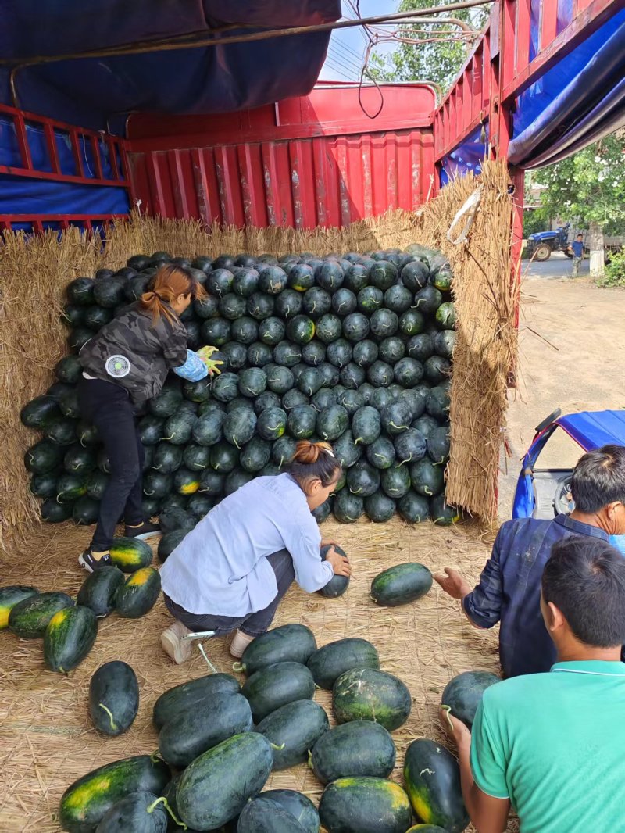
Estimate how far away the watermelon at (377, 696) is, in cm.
230.9
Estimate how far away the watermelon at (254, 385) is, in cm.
438.7
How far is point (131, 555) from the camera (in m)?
3.594
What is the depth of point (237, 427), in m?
4.238
